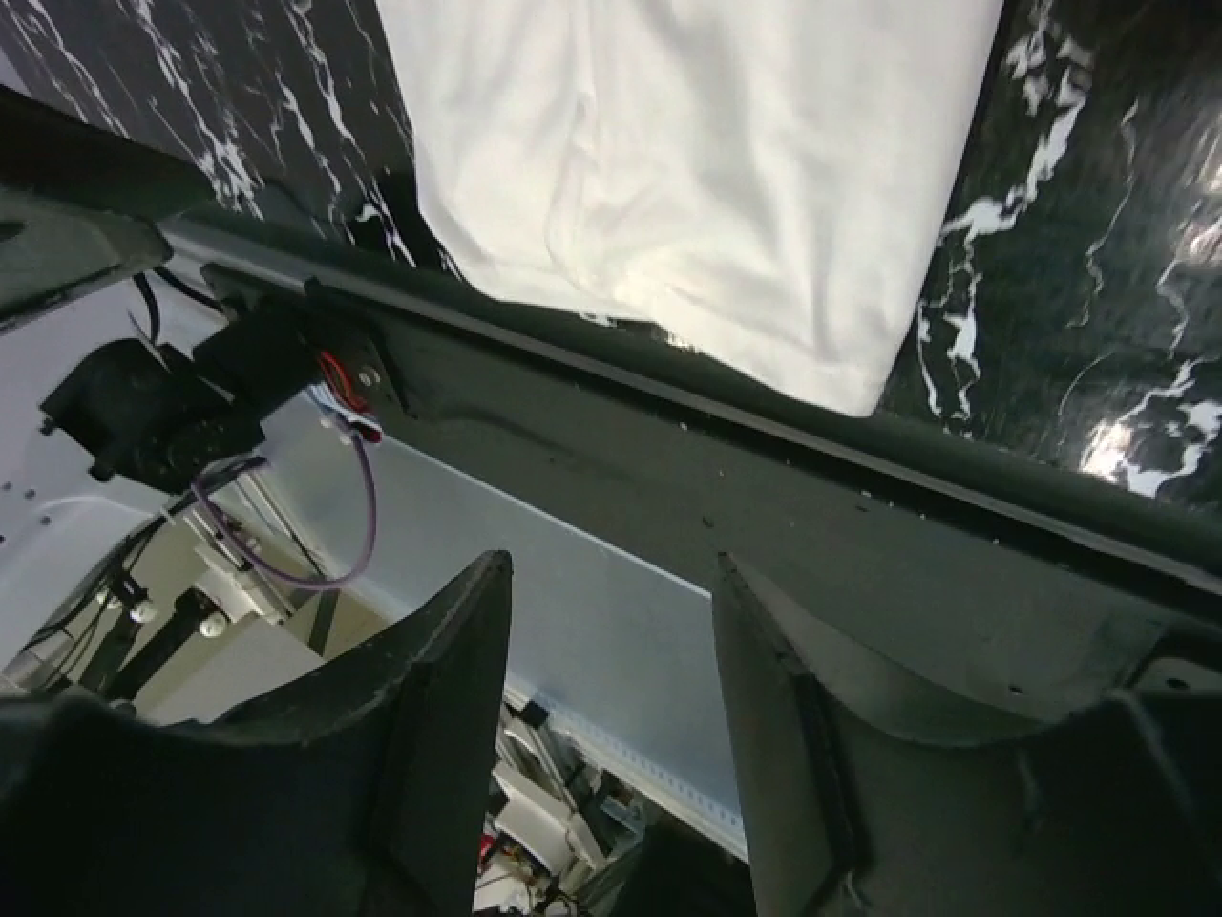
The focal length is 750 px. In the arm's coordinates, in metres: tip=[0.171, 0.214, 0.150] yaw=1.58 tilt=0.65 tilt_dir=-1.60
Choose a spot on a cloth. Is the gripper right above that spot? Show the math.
Cloth: pixel (715, 170)
Spot straight below the gripper: (879, 265)
Error right in the image ≈ -0.054 m
Error up in the image ≈ 0.016 m
Image right, in the arm's axes = (cos(yaw), sin(yaw)) = (cos(1.58), sin(1.58)) = (-0.009, 1.000)
Image up, in the arm's axes = (-sin(yaw), cos(yaw)) = (-1.000, -0.009)
Move = error right × image right + error up × image up = -0.054 × (-0.009, 1.000) + 0.016 × (-1.000, -0.009) = (-0.016, -0.054) m
Target = tip + move = (0.171, 0.214) + (-0.016, -0.054) = (0.155, 0.160) m
Length of the move = √((-0.016)² + (-0.054)²) = 0.056 m
Lined up (within 0.02 m)? 0.056 ≥ 0.02, so no
